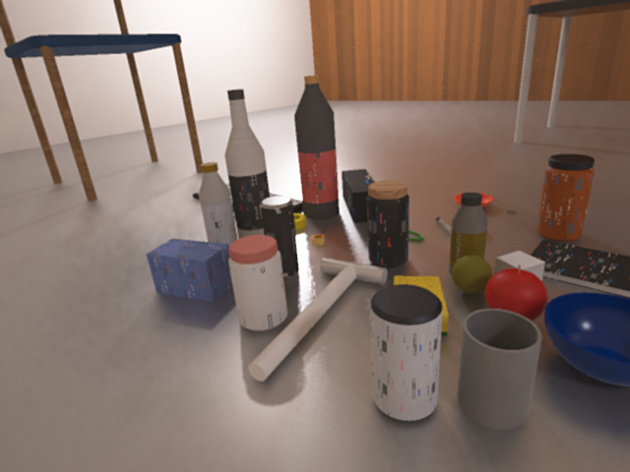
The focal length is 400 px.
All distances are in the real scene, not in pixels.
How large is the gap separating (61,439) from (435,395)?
0.381m

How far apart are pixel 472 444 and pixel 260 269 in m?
0.297

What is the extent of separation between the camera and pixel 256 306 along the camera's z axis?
20.87 inches

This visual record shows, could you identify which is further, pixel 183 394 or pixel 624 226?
pixel 624 226

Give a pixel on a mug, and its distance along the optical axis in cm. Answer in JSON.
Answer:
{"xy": [495, 371], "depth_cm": 35.7}

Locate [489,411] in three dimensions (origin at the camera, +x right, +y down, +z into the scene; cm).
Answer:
(16.4, 16.5, 37.6)

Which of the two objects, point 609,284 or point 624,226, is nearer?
point 609,284

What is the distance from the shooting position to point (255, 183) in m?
0.762

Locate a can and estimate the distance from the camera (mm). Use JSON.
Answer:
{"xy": [282, 231], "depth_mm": 644}

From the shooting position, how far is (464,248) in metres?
0.617

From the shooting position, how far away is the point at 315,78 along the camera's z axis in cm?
84.2

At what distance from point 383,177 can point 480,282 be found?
0.701 m

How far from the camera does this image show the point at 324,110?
0.848 meters

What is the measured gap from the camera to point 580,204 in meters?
0.697

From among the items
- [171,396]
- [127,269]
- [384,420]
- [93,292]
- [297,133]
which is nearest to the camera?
[384,420]

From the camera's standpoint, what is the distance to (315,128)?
851mm

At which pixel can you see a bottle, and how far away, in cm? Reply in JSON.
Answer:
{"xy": [245, 169], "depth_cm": 74.7}

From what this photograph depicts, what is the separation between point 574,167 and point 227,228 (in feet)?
2.029

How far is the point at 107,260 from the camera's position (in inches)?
32.06

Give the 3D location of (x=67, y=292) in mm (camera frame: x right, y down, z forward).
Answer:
(-432, 99, 700)
